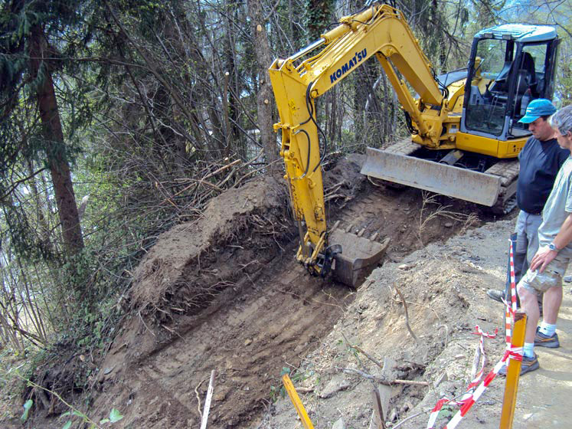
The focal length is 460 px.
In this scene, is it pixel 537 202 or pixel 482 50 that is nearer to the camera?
pixel 537 202

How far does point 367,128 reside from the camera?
10.4 m

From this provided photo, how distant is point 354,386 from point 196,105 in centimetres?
639

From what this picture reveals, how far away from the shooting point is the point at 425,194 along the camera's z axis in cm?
793

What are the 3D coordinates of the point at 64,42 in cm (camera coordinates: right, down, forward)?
(-357, -278, 744)

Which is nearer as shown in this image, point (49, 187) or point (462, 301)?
point (462, 301)

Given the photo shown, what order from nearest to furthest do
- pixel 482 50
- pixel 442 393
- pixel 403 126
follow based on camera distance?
pixel 442 393, pixel 482 50, pixel 403 126

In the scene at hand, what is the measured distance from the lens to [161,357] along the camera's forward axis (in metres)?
5.86

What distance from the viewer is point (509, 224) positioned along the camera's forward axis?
691 cm

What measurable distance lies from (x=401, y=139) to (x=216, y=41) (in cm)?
445

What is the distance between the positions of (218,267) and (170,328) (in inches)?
43.0

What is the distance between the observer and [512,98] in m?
7.02

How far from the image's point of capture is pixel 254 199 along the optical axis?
23.6 feet

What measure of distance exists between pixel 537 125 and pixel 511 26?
4442 mm

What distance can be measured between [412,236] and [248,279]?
278 centimetres

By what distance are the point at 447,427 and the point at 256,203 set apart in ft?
16.6

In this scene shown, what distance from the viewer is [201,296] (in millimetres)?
6383

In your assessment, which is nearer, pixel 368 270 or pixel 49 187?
pixel 368 270

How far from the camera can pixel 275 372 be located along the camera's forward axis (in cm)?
546

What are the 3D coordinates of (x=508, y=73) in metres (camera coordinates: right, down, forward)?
(3.51, -2.23, 7.28)

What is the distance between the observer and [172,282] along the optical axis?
6.09 meters

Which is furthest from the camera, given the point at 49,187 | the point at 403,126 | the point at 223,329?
the point at 403,126

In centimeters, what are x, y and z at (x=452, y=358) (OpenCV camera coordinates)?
(136, 117, 374)
